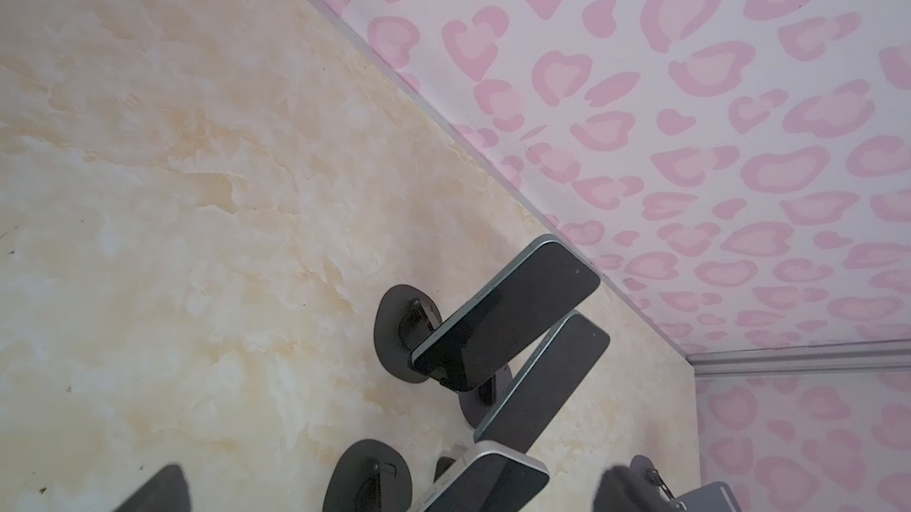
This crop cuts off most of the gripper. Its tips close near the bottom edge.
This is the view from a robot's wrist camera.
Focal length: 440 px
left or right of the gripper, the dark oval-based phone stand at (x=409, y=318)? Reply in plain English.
I'm going with right.
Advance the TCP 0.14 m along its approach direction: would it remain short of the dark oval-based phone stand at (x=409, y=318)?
Yes
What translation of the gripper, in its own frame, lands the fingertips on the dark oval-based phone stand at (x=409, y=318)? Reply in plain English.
Move the gripper 0.022 m to the right, 0.159 m down and 0.278 m forward.
